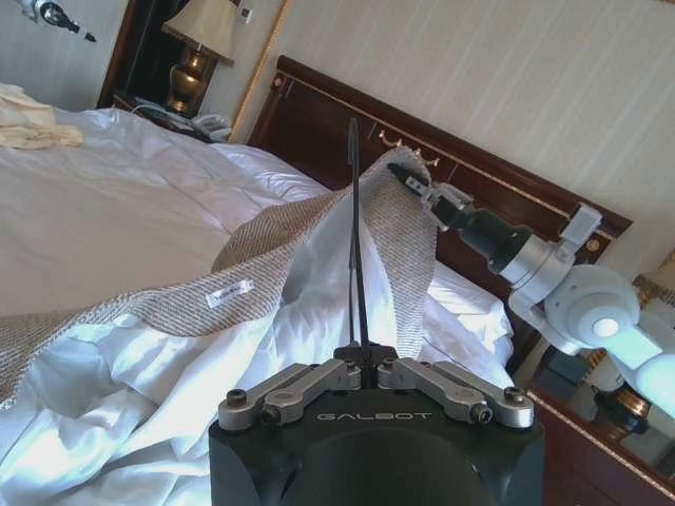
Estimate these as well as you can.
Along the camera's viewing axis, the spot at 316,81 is 7 feet out.
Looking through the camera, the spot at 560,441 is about 4 feet away.
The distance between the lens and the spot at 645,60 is 5 feet.
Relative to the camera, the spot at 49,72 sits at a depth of 10 feet.
